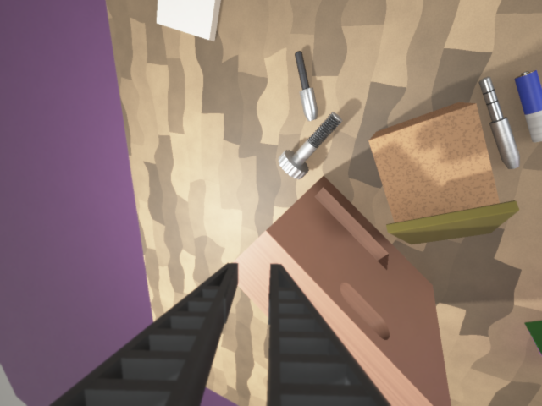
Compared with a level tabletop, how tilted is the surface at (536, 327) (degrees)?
90
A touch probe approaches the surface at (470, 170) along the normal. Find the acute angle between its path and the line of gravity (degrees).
0
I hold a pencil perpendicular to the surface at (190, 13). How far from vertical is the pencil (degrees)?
0
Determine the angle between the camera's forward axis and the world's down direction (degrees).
32
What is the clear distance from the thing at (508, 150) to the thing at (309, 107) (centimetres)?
11.1
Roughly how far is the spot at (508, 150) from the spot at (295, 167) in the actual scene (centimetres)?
14.9
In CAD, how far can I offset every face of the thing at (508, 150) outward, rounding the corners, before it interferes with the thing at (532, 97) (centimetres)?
0.8
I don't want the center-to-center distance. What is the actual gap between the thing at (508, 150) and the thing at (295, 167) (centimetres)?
9.1
